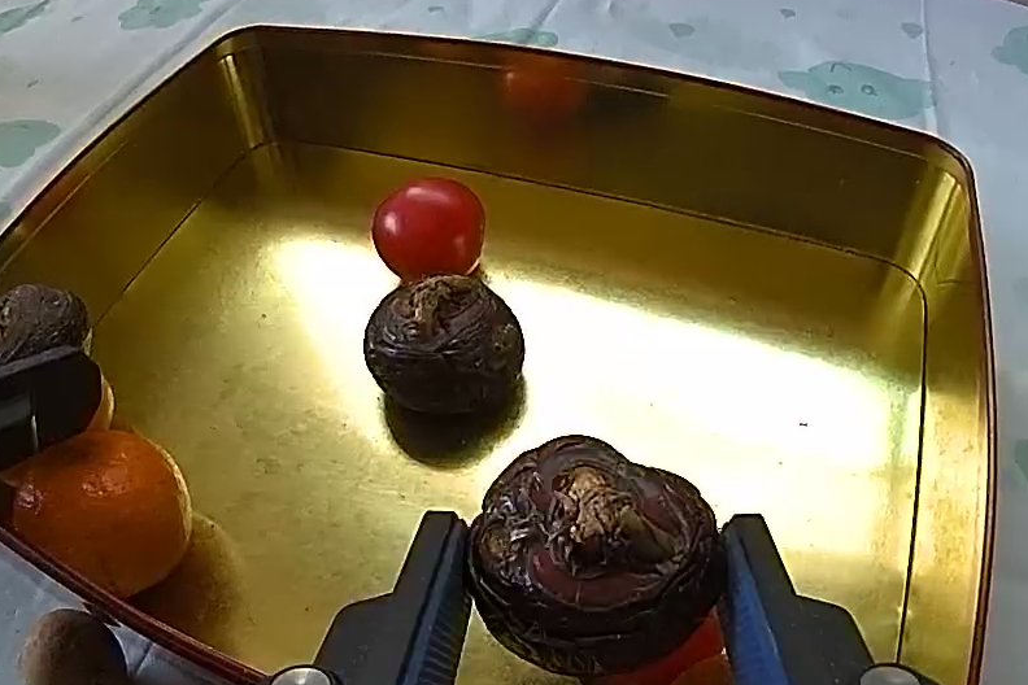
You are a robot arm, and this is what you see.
(1) Suppose you skip the small red tomato at <434, 221> except when it is nearer the camera than the dark fruit at <592, 566>. Do you skip the small red tomato at <434, 221>?
Solution: yes
(2) On a slide of this picture viewed from its reverse side, which way from the dark fruit at <592, 566> is the small red tomato at <434, 221>, left or right?
Solution: right
(3) To crop away whatever lies beyond the dark fruit at <592, 566>, on the side opposite the small red tomato at <434, 221>, which edge of the image would you trim, right or left?
Solution: right
(4) Should the photographer's focus distance for the small red tomato at <434, 221> be set farther or nearer compared with that for the orange at <101, 502>?
Solution: farther
(5) After a quarter turn clockwise of the image, which of the orange at <101, 502> or the small red tomato at <434, 221> lies closer to the right edge?
Solution: the small red tomato
